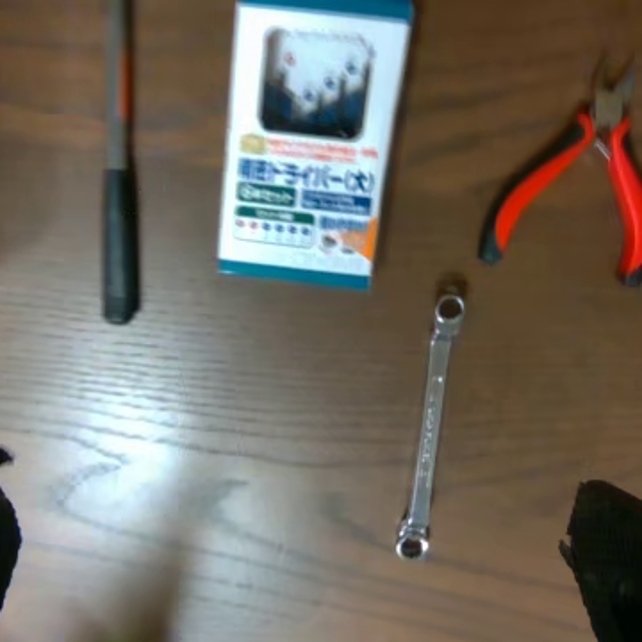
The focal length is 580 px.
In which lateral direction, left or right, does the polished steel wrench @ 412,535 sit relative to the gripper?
right
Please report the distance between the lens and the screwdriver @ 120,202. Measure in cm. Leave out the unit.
29.3
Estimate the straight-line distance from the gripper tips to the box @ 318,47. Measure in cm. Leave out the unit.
22.6
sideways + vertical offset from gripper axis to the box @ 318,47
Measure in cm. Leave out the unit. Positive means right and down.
[1.3, -7.4]
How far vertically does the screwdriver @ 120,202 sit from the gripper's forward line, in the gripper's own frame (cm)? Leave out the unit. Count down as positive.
-0.3
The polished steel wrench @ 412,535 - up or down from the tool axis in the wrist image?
down
